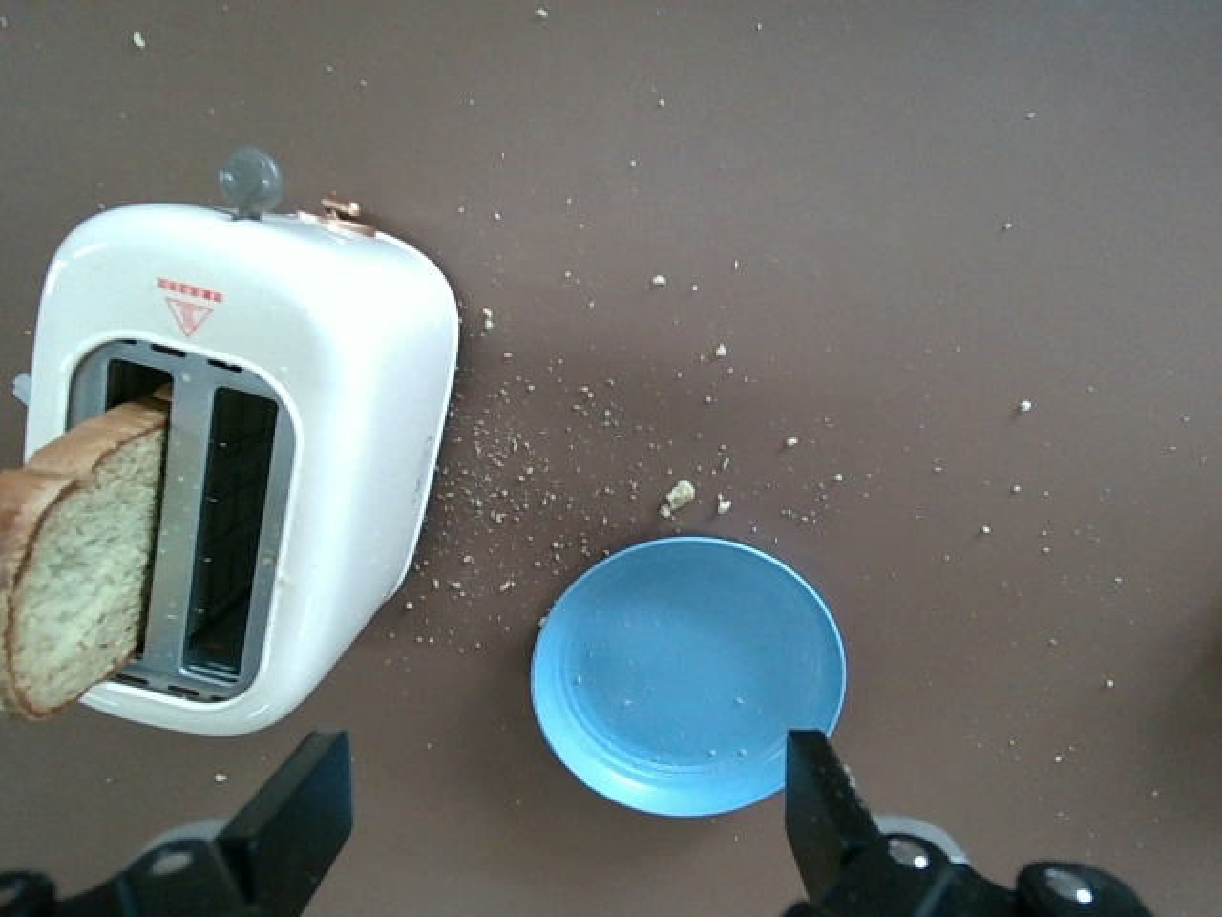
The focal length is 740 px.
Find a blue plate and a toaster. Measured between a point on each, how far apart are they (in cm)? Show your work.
Blue plate: at (690, 650), depth ≈ 47.7 cm
Toaster: at (298, 333), depth ≈ 27.1 cm
Gap in the image plane ≈ 23.5 cm
Depth gap = 47.7 - 27.1 = 20.6 cm
Straight-line distance = √(gap in the image plane² + depth gap²) = √(23.5² + 20.6²) = 31.3 cm
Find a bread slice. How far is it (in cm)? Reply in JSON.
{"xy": [83, 505], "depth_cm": 25.3}
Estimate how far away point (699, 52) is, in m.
0.390
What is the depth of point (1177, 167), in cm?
40.1
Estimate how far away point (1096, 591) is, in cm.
46.7
